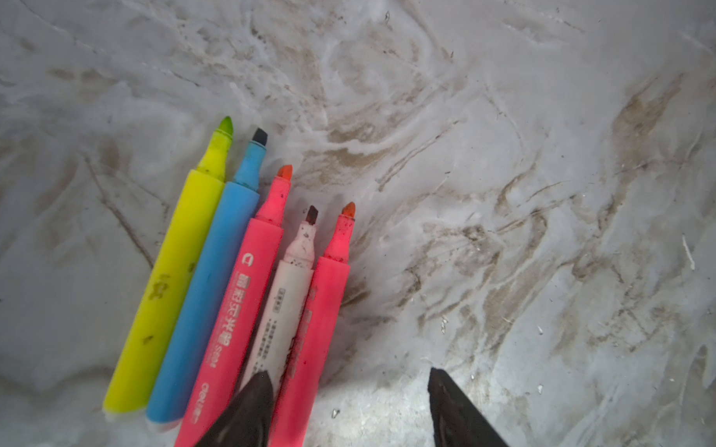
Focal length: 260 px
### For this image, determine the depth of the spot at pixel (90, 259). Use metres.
0.112 metres

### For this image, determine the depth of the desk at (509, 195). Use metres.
0.138 metres

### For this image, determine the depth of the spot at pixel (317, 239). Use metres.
0.125 metres

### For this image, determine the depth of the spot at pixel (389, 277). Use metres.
0.127 metres

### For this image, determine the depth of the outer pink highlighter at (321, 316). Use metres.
0.109 metres

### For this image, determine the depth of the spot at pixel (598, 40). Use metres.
0.153 metres

